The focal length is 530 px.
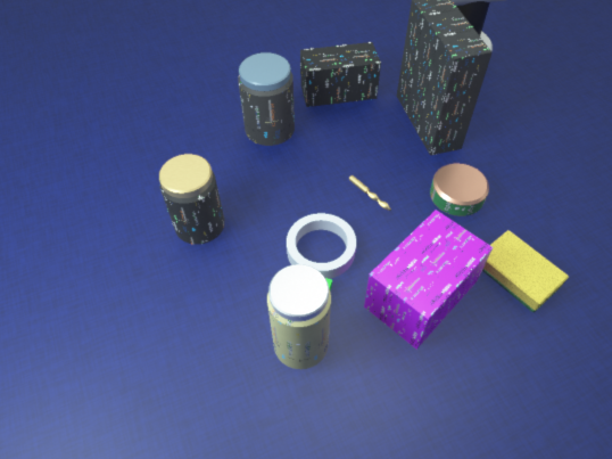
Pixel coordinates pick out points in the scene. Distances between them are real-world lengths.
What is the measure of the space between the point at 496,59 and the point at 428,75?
0.299 m

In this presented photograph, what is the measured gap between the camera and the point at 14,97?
99.1 centimetres

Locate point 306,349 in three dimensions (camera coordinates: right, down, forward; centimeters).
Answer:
(0.1, 14.0, 61.9)

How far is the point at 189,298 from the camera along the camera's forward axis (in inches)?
28.96

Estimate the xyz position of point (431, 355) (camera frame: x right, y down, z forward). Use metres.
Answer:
(0.162, 0.163, 0.682)

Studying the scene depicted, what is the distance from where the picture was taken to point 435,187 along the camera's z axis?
0.809m

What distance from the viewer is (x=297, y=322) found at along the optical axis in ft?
1.869

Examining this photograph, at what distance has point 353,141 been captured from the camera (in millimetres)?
914

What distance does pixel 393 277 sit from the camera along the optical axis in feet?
2.135

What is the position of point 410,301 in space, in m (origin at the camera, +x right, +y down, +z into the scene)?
(0.124, 0.086, 0.631)

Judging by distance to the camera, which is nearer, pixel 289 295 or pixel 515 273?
pixel 289 295

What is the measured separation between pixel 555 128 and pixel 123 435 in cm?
83.6

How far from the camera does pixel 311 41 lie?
1.086 meters

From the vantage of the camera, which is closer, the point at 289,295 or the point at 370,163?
the point at 289,295

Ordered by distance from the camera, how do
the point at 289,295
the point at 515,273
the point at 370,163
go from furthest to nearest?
the point at 370,163 → the point at 515,273 → the point at 289,295

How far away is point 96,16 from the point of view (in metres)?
1.146

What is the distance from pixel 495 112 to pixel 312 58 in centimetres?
34.4

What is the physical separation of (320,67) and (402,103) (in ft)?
0.547

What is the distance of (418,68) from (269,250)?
1.262 feet

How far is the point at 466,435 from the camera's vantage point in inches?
24.52

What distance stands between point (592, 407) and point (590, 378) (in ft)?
0.121

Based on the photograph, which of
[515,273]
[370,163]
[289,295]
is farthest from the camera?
[370,163]
